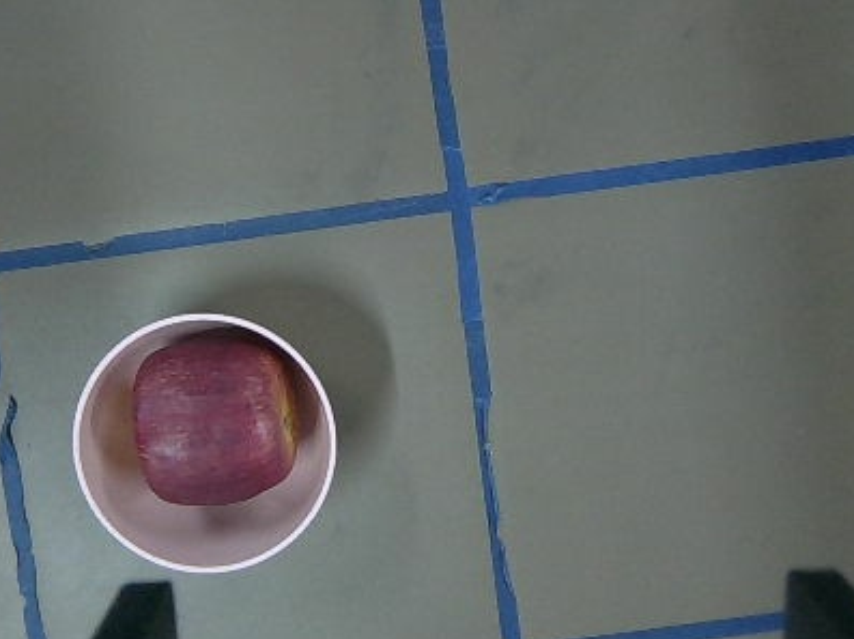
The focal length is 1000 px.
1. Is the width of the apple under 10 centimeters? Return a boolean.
true
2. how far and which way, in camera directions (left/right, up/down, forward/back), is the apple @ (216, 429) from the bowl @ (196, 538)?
1.6 centimeters to the right; 6.0 centimeters up; 3.2 centimeters back
